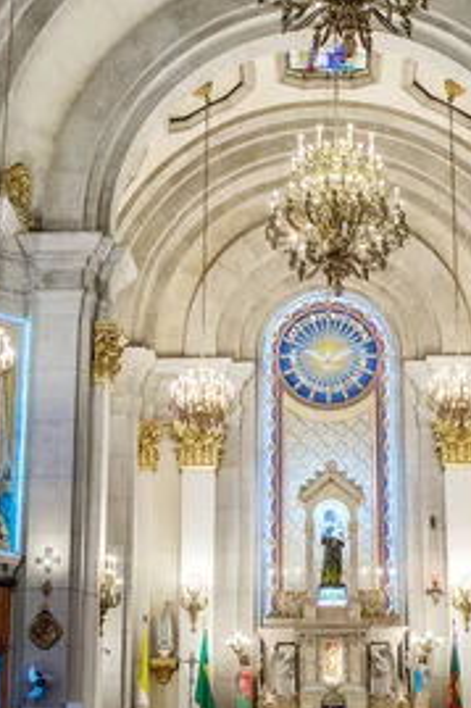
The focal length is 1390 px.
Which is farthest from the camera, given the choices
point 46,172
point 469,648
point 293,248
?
point 469,648

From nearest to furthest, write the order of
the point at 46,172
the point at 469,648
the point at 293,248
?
the point at 293,248 < the point at 46,172 < the point at 469,648

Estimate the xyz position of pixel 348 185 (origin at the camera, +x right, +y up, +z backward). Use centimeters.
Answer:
(129, 191, -1588)

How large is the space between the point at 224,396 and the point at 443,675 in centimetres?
737

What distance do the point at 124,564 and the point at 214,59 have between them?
28.8 ft

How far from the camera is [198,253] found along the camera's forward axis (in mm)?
27954

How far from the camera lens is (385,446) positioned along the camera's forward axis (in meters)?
27.7

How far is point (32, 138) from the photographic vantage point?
1992 centimetres

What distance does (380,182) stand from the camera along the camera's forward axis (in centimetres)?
1603

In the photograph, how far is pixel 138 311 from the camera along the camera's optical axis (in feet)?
86.9

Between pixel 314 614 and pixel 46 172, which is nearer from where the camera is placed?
pixel 46 172

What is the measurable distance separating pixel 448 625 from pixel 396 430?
166 inches

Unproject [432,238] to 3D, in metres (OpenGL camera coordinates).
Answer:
(3.95, 2.32, -27.80)

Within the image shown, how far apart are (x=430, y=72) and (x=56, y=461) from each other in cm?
1003

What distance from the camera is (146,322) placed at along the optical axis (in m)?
26.7

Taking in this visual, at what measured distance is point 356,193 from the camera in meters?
15.9

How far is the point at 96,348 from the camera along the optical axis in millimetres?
19796

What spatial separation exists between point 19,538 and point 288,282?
11193 millimetres

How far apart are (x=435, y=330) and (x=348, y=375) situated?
1.99m

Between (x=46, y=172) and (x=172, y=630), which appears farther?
(x=172, y=630)

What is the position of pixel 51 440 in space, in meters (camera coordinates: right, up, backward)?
(-2.47, -1.17, -18.90)

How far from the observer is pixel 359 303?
28.5 metres

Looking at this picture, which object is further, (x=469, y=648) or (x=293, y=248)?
(x=469, y=648)
